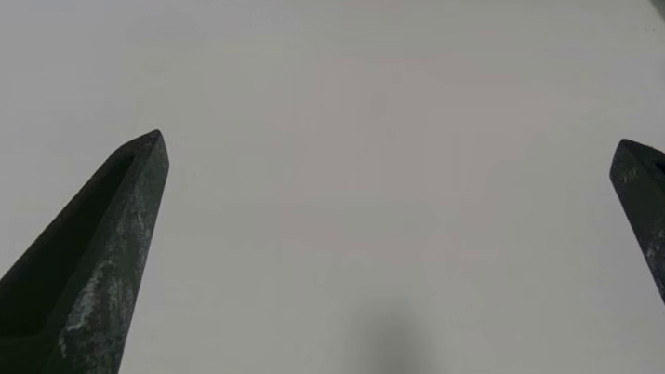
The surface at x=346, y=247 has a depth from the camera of 9.0 in.
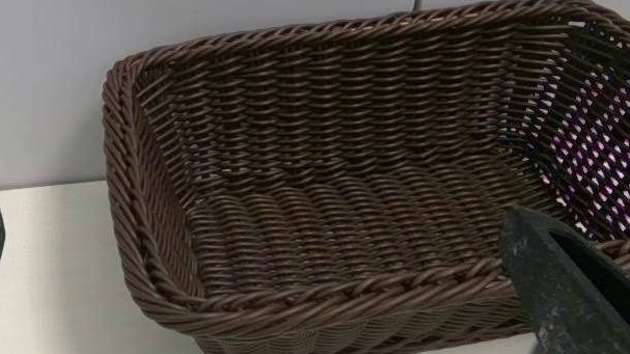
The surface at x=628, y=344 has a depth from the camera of 3.6 in.
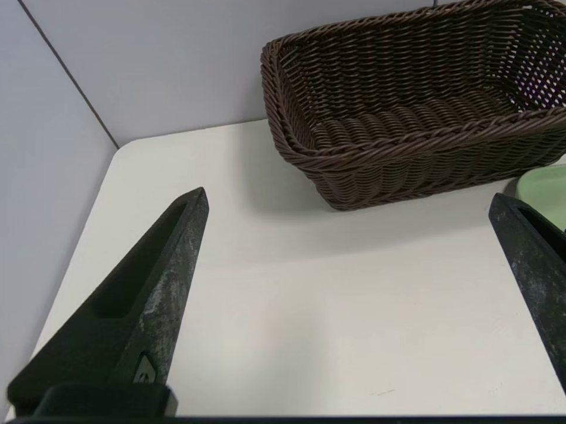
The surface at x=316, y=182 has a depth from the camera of 12.8 in.
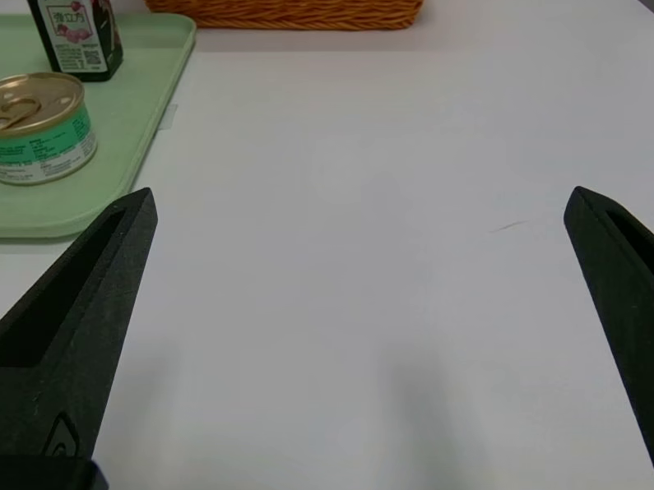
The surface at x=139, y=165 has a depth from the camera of 12.1 in.
